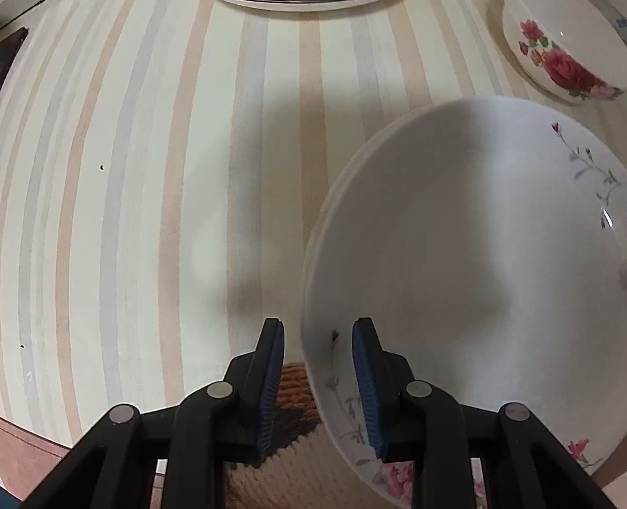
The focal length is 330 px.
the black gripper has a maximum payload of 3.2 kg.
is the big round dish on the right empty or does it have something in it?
the big round dish is empty.
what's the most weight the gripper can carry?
3.2 kg
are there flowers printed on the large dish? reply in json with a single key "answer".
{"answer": "yes"}
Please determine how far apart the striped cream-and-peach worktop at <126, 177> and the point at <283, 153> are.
0.103 m
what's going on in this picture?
a black two-fingered gripper is reaching toward the edge of a large white floral dish on a striped surface, with more dishware at the top.
